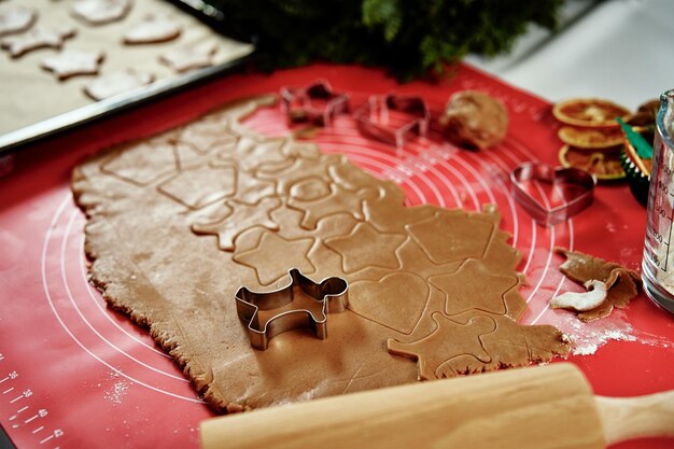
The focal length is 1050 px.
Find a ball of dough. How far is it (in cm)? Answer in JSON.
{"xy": [475, 120], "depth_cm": 78.3}
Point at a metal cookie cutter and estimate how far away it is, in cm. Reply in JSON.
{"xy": [291, 317], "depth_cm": 64.1}
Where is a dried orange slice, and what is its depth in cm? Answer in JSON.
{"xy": [589, 112], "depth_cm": 81.7}
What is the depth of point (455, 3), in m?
0.859
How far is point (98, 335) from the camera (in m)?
0.662
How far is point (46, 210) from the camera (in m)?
0.763
